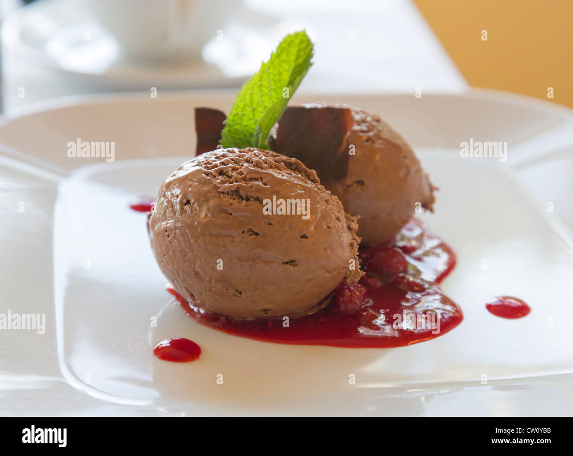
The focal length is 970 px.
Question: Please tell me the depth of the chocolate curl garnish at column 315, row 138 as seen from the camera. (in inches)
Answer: 12.0 inches

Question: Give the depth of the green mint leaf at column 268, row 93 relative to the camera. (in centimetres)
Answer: 30.8 centimetres

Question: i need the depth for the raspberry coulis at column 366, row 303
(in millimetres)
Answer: 295 millimetres

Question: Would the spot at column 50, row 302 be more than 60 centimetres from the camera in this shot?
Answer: nope

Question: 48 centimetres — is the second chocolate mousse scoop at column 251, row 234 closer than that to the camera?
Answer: yep

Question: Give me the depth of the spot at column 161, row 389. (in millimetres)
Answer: 257 millimetres

